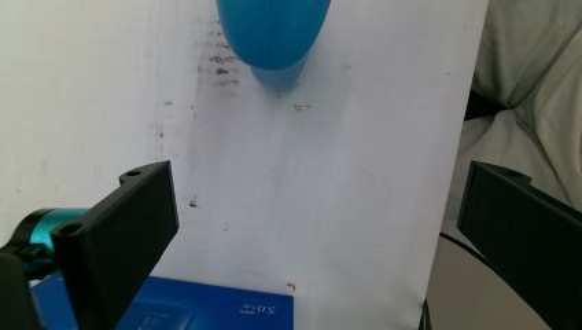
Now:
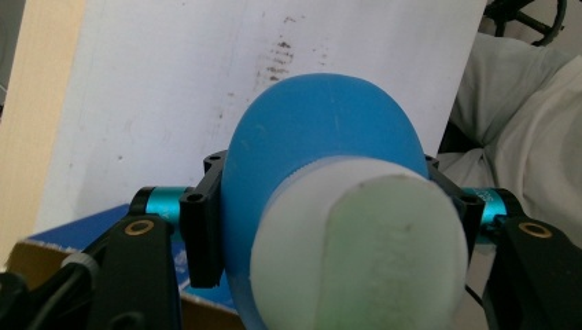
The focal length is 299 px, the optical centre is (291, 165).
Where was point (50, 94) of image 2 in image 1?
out of view
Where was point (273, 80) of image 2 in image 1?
[221, 73]
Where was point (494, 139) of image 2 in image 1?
[528, 98]
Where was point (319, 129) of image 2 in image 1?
moved
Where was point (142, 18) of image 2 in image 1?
[23, 17]
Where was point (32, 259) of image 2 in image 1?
out of view
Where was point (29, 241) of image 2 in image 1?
out of view
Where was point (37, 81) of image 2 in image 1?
out of view
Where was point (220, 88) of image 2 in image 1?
[152, 98]
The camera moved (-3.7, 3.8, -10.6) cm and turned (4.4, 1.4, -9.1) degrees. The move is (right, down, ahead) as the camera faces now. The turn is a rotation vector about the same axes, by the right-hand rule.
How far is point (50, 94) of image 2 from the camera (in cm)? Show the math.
Match in image 1: out of view, so can't triangulate
Estimated depth ≈ 39.9 cm
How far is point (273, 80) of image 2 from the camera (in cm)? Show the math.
Match in image 1: (221, 73)
Lens distortion: small
Without the rotation = (221, 73) rotated by (-4.4, -1.4, 9.1) degrees = (228, 87)
Parallax in x = 228 - 273 = -45 px
Pixels from centre = 228 - 291 = -63 px
Depth = (focal length × move right - pixels from centre × move ahead) / parallax = (299 × (-3.7) - (-63) × (-10.6)) / (-45) = (-1106.3 - 667.8) / (-45) = -1774.1 / (-45) = 39.4 cm
